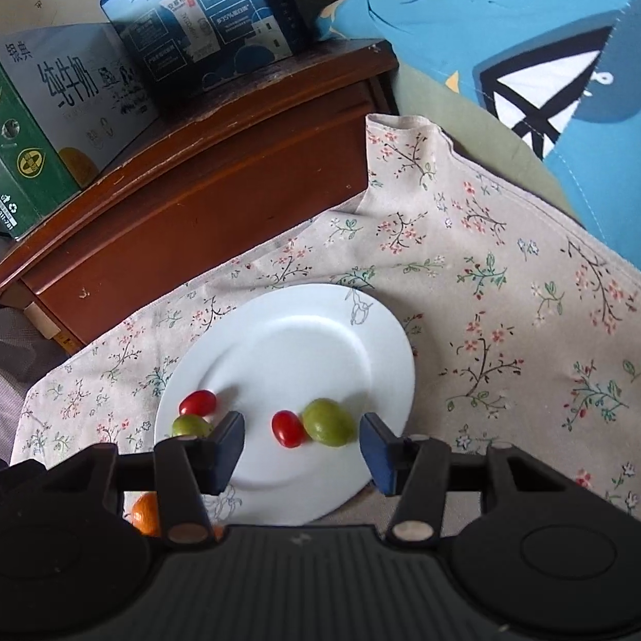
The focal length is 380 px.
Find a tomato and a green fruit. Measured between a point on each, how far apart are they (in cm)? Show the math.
Tomato: pixel (286, 426), depth: about 24.0 cm
Green fruit: pixel (329, 424), depth: about 22.1 cm
Gap across the image: about 2.7 cm
Depth gap = 24.0 - 22.1 = 1.9 cm
Straight-line distance = sqrt(gap across the image^2 + depth gap^2) = sqrt(2.7^2 + 1.9^2) = 3.3 cm
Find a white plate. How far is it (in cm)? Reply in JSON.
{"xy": [300, 343], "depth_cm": 30.4}
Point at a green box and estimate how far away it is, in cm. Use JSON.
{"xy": [43, 106], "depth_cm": 25.7}
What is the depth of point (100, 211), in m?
0.322
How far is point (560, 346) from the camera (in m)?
0.203
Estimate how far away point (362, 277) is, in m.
0.317
